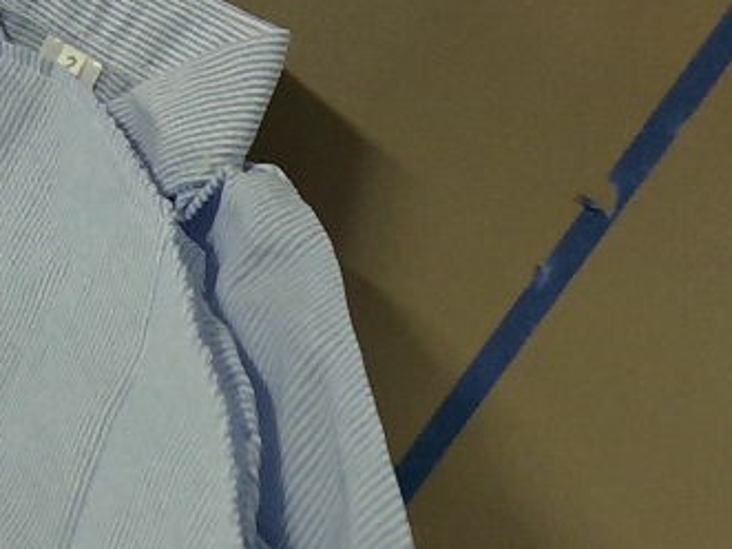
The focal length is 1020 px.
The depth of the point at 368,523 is 22 centimetres.
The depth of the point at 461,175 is 33 centimetres.
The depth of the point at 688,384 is 32 centimetres.
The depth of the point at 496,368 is 33 centimetres.
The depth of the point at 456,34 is 33 centimetres.
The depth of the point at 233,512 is 25 centimetres.
